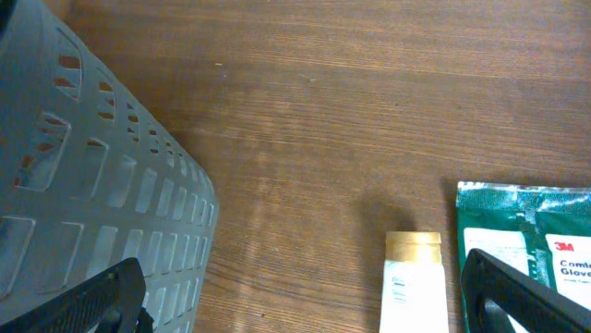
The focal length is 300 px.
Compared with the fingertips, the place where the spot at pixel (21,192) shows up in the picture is higher.
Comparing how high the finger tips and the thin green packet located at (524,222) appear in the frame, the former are lower.
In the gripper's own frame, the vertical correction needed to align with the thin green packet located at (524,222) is 3.8 inches down.
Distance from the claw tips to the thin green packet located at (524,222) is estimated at 11.2 inches.
